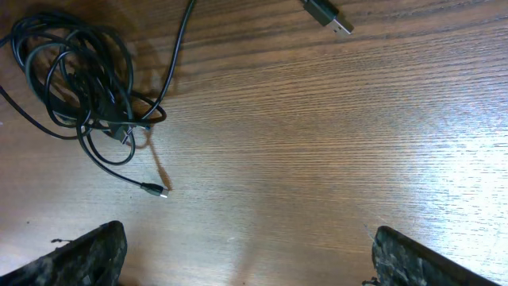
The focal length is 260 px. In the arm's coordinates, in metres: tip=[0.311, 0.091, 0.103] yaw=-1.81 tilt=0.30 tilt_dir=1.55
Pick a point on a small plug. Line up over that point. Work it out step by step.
Small plug: at (155, 190)
Where the gripper would land: (297, 120)
Offset right in the picture ≈ -0.141 m
Offset up in the picture ≈ -0.098 m
Picture right, in the arm's axes = (cos(yaw), sin(yaw)) = (cos(-1.81), sin(-1.81)) = (-0.237, -0.972)
Picture up, in the arm's axes = (-sin(yaw), cos(yaw)) = (0.972, -0.237)
Move = offset right × picture right + offset up × picture up = -0.141 × (-0.237, -0.972) + (-0.098) × (0.972, -0.237) = (-0.062, 0.160) m
Goal = tip + move = (0.311, 0.091) + (-0.062, 0.160) = (0.249, 0.251) m
Length of the move = √((-0.062)² + 0.160²) = 0.172 m
Lined up to begin with (within 0.02 m)? 0.172 ≥ 0.02, so no
